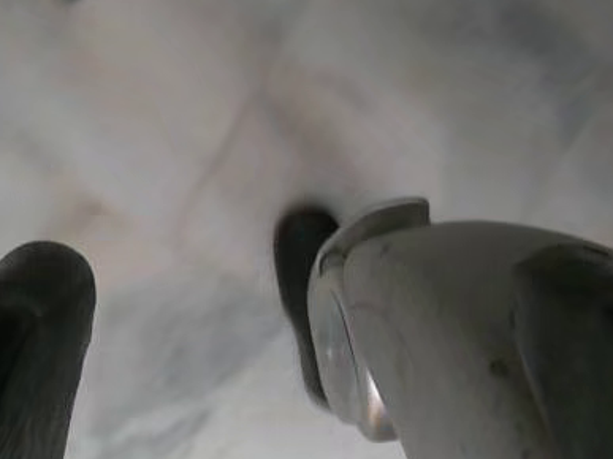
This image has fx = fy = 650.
Query: depth from camera for the spot at (114, 43)
Result: approx. 0.537 m
Query: The spot at (129, 409) — depth?
Result: approx. 0.575 m
Query: If I drew a straight line from the spot at (114, 43) to the spot at (414, 320), how long would it be?
Result: approx. 0.457 m
Query: Depth reading at the spot at (450, 203)?
Result: approx. 0.568 m
Query: What distance is there between the spot at (129, 409) and the spot at (450, 203)?
Result: approx. 0.340 m
Query: Need depth of the spot at (140, 138) from the camera.
Result: approx. 0.549 m
